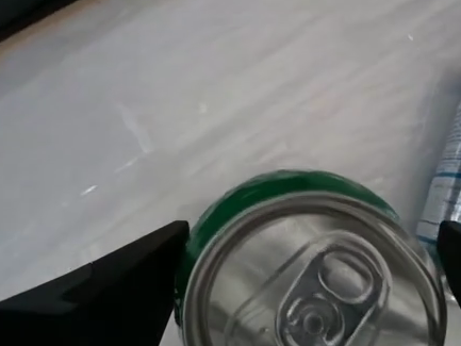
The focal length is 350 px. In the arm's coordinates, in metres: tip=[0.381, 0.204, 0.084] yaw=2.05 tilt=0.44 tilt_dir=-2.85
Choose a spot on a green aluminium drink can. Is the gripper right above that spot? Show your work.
Green aluminium drink can: at (310, 286)
Where the gripper would land: (310, 234)
Offset right in the picture ≈ -0.005 m
Offset up in the picture ≈ -0.011 m
Picture right, in the arm's axes = (cos(yaw), sin(yaw)) = (cos(2.05), sin(2.05)) = (-0.461, 0.887)
Picture up, in the arm's axes = (-sin(yaw), cos(yaw)) = (-0.887, -0.461)
Move = offset right × picture right + offset up × picture up = -0.005 × (-0.461, 0.887) + (-0.011) × (-0.887, -0.461) = (0.012, 0.001) m
Goal = tip + move = (0.381, 0.204) + (0.012, 0.001) = (0.393, 0.205) m
Distance to move = √(0.012² + 0.001²) = 0.012 m
Lined up (within 0.02 m)? 0.012 < 0.02, so yes
